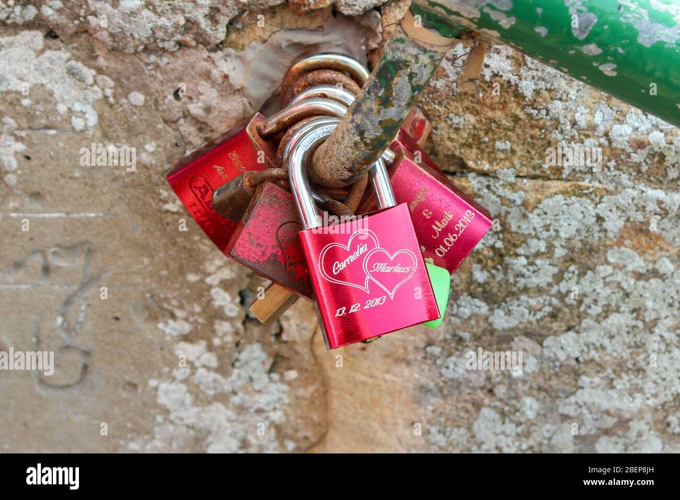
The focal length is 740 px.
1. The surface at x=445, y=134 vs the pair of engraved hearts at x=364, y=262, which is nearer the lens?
The pair of engraved hearts at x=364, y=262, I think.
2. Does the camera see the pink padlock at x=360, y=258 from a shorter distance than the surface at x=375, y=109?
No.
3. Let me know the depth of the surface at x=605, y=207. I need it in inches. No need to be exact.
Roughly 14 inches from the viewpoint.
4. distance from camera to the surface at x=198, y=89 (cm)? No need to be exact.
Roughly 34 centimeters.
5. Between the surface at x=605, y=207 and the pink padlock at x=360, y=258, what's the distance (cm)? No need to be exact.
Around 15 centimeters, point to point.
